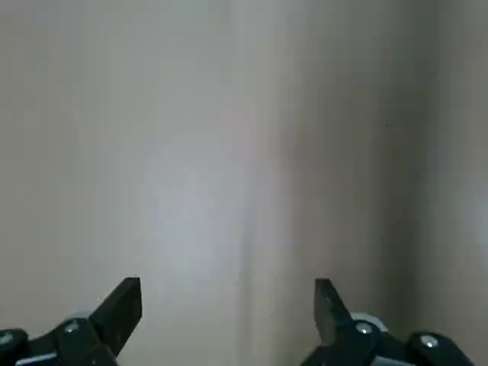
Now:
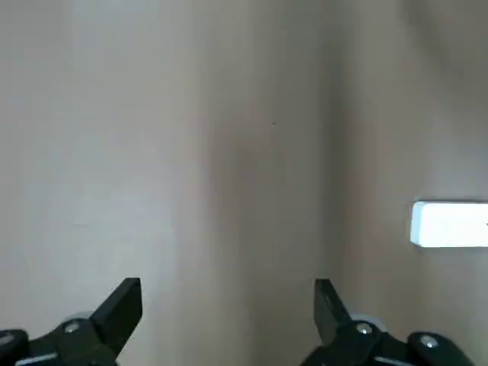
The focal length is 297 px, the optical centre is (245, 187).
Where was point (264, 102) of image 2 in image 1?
[384, 107]
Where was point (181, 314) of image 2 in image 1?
[294, 275]
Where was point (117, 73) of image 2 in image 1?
[268, 78]
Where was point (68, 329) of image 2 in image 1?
on the gripper
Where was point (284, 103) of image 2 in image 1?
[402, 108]
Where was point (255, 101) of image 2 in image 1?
[376, 105]
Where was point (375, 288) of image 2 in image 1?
[467, 280]
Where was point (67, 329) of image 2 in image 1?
on the gripper
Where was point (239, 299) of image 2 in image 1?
[342, 270]
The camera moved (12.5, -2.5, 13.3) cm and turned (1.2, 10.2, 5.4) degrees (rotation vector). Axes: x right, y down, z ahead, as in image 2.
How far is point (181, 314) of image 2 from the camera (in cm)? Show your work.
Match in image 1: (294, 275)
Lens distortion: small
Without the rotation = (294, 275) rotated by (-1.2, -10.2, -5.4) degrees = (249, 278)
Disparity in x = 249 - 181 = 68 px
Pixels from centre = 249 - 245 = 4 px
Depth = (focal length * move right - pixels from centre * move ahead) / disparity = (297 * 12.5 - 4 * 13.3) / 68 = (3712.5 - 53.2) / 68 = 3659.3 / 68 = 53.8 cm
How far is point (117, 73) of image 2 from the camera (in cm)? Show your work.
Match in image 1: (268, 78)
Lens distortion: small
Without the rotation = (268, 78) rotated by (-1.2, -10.2, -5.4) degrees = (205, 85)
Disparity in x = 205 - 117 = 88 px
Pixels from centre = 205 - 245 = -40 px
Depth = (focal length * move right - pixels from centre * move ahead) / disparity = (297 * 12.5 - (-40) * 13.3) / 88 = (3712.5 - (-532)) / 88 = 4244.5 / 88 = 48.2 cm
